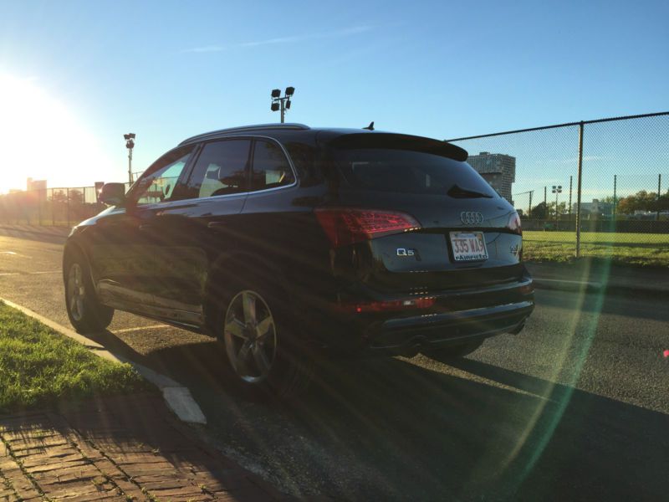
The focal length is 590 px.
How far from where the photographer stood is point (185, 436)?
125 inches

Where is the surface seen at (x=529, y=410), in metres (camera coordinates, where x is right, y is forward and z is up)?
(1.23, 3.76, -1.01)

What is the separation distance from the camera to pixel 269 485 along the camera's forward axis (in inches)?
103

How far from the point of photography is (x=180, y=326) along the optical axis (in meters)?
4.60

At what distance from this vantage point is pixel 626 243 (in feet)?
58.6

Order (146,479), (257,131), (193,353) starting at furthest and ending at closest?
(193,353), (257,131), (146,479)

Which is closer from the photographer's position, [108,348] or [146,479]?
[146,479]

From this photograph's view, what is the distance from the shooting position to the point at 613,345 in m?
5.46

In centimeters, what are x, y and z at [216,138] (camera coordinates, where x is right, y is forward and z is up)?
(-93, 469, 89)

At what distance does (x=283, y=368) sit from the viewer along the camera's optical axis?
3598mm

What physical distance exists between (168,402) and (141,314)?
162cm

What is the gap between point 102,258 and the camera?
222 inches

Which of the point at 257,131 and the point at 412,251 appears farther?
the point at 257,131

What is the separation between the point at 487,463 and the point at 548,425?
29.1 inches

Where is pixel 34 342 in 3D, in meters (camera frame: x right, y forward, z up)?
(-2.48, 4.92, -0.76)

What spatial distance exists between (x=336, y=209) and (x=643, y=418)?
2.25 meters

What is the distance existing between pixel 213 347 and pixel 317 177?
101 inches

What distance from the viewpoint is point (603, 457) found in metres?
3.03

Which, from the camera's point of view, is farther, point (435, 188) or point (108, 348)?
point (108, 348)

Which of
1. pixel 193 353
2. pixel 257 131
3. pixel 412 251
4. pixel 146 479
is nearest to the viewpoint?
pixel 146 479

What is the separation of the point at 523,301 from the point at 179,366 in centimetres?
270

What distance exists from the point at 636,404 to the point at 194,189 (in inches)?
137

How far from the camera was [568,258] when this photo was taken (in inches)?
494
